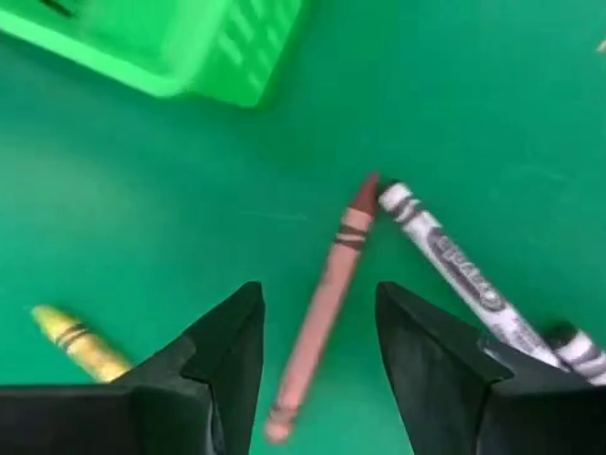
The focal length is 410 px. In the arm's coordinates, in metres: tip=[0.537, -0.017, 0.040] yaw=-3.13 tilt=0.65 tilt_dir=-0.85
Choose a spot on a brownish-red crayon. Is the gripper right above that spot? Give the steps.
Brownish-red crayon: pixel (308, 348)
Spot straight below the gripper: (343, 300)
Gap right in the image ≈ -0.011 m
Gap up in the image ≈ -0.015 m
Image right, in the arm's axes = (cos(yaw), sin(yaw)) = (cos(-3.13), sin(-3.13)) = (-1.000, -0.012)
Image up, in the arm's axes = (-sin(yaw), cos(yaw)) = (0.012, -1.000)
Move = gap right · image right + gap up · image up = -0.011 · (-1.000, -0.012) + (-0.015) · (0.012, -1.000) = (0.011, 0.015) m
New position = tip + move = (0.537, -0.017) + (0.011, 0.015) = (0.548, -0.002) m
Length of the move = √(0.011² + 0.015²) = 0.019 m
Lined up (within 0.02 m)? 0.019 < 0.02, so yes
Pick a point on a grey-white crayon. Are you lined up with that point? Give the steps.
Grey-white crayon: pixel (448, 258)
Spot straight below the gripper: (343, 300)
Gap right in the image ≈ 0.031 m
Gap up in the image ≈ 0.013 m
Image right, in the arm's axes = (cos(yaw), sin(yaw)) = (cos(-3.13), sin(-3.13)) = (-1.000, -0.012)
Image up, in the arm's axes = (-sin(yaw), cos(yaw)) = (0.012, -1.000)
Move = gap right · image right + gap up · image up = 0.031 · (-1.000, -0.012) + 0.013 · (0.012, -1.000) = (-0.031, -0.013) m
New position = tip + move = (0.537, -0.017) + (-0.031, -0.013) = (0.506, -0.030) m
Length of the move = √((-0.031)² + (-0.013)²) = 0.034 m
Lined up (within 0.02 m)? 0.034 ≥ 0.02, so no
